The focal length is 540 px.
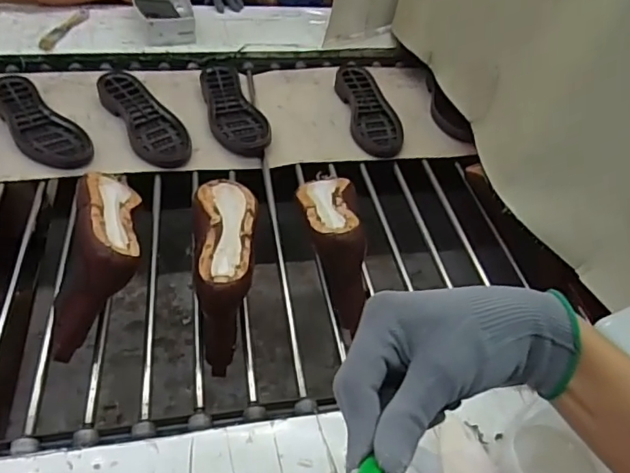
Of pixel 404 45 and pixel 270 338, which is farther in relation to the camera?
pixel 404 45

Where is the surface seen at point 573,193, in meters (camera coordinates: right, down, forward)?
(0.335, -0.055, 0.697)

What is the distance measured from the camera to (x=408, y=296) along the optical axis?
28.4 cm

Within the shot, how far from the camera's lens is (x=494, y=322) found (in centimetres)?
27.1

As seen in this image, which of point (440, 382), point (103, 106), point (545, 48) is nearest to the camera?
point (440, 382)

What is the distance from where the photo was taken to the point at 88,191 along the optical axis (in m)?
0.689

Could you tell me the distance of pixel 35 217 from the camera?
2.588ft

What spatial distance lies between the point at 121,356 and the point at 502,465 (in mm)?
567

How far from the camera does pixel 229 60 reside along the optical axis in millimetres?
1184

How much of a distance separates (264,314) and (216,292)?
0.281 metres

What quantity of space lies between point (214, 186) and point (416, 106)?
49.7cm

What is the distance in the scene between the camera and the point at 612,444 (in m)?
0.277

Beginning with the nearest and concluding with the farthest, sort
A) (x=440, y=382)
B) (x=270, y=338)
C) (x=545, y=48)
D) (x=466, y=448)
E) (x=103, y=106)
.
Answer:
(x=440, y=382) < (x=466, y=448) < (x=545, y=48) < (x=270, y=338) < (x=103, y=106)

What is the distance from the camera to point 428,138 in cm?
102.2

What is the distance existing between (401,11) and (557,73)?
62.0 cm

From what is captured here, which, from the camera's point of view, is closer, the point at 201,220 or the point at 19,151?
the point at 201,220

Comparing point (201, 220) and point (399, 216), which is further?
point (399, 216)

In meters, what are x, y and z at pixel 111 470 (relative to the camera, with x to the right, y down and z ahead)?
(-0.190, 0.218, 0.503)

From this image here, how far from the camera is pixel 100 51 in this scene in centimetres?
113.1

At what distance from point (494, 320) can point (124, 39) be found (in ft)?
3.589

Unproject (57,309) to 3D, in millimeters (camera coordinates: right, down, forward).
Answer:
(-313, 89, 655)

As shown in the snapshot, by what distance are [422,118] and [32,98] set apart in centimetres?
72.9

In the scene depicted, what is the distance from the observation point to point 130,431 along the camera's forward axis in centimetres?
57.1
